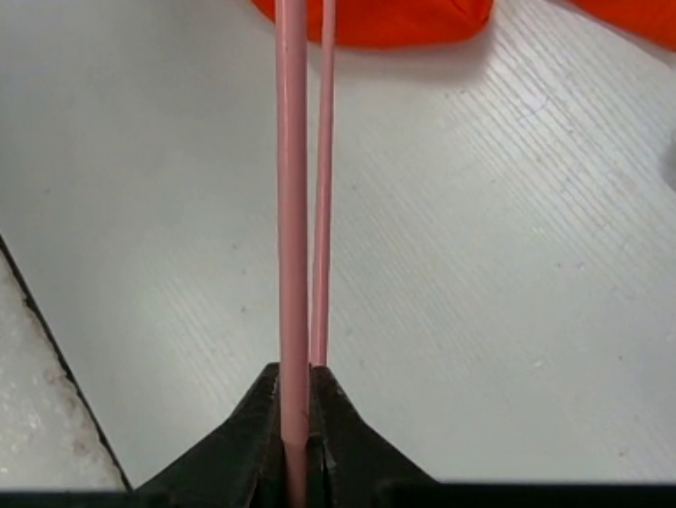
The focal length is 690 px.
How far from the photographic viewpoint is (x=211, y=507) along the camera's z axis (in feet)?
0.237

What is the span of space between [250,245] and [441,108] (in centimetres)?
12.5

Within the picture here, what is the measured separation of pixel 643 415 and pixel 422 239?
13.2 cm

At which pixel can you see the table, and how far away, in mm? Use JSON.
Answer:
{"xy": [529, 303], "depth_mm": 341}

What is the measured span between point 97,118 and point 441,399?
26.4 cm

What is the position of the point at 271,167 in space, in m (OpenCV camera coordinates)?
(-0.038, -0.048, 0.387)

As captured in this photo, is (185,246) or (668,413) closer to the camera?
(668,413)

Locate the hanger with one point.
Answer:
[295, 127]

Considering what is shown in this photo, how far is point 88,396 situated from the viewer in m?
0.385

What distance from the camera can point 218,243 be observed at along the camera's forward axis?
0.385 meters

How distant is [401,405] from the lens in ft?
1.130

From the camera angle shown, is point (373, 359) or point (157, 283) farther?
point (157, 283)

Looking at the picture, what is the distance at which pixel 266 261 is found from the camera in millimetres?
377

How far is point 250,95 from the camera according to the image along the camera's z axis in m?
0.399

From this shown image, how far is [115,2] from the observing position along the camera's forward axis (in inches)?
17.10

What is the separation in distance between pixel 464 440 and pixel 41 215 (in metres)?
0.281

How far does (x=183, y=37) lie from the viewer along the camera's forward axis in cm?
41.7

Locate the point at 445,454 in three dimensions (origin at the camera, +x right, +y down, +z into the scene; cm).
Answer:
(5.2, 9.7, 33.5)

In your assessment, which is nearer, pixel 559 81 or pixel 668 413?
pixel 668 413
